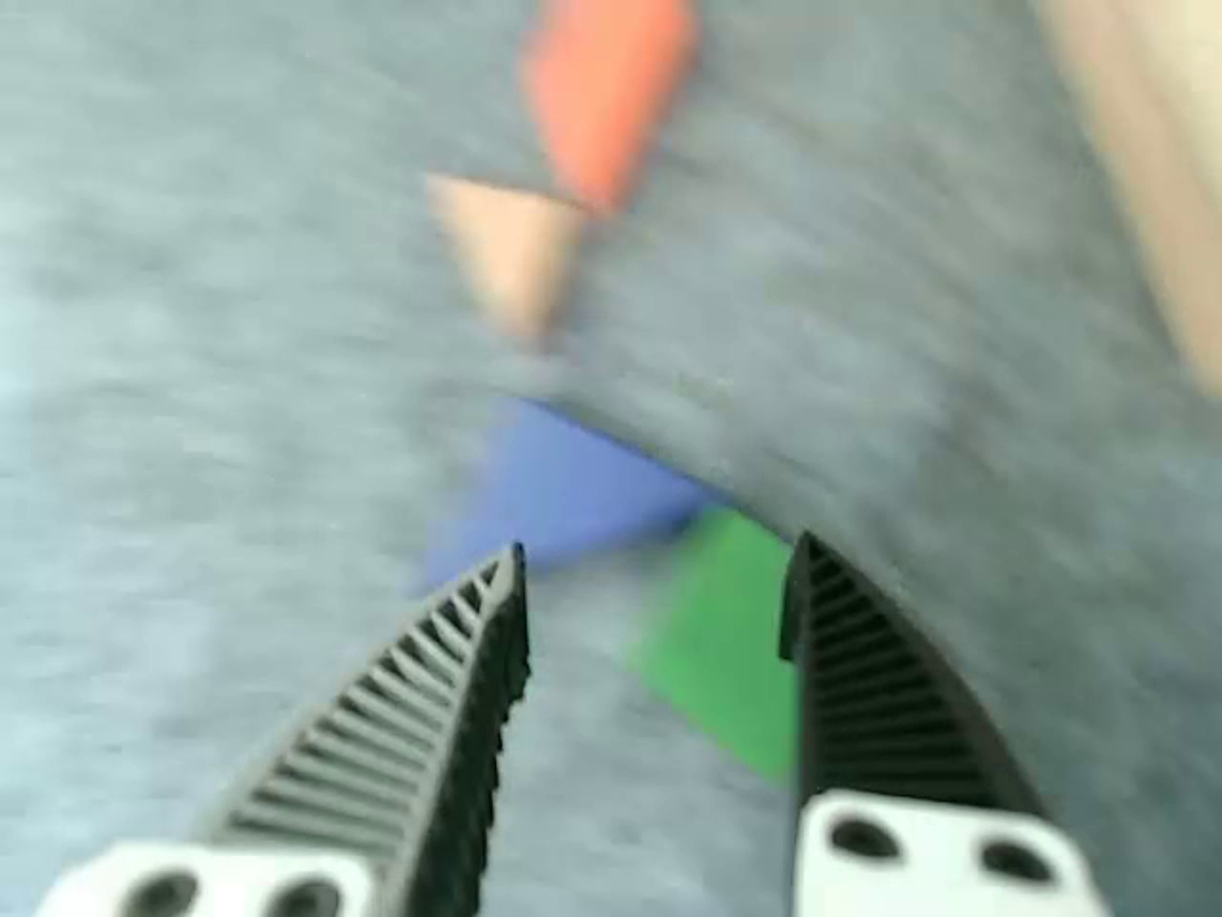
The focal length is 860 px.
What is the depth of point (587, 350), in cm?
17.6
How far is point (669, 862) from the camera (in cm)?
15.2
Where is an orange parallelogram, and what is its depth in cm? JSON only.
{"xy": [608, 67], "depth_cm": 17.9}
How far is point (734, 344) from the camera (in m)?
0.17
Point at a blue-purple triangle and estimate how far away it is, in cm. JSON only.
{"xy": [564, 501], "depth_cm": 16.3}
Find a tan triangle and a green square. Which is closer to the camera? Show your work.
Tan triangle: pixel (506, 239), depth ≈ 17.8 cm
Green square: pixel (726, 640), depth ≈ 14.7 cm
Compare the depths: 14.7 < 17.8
Closer to the camera: green square
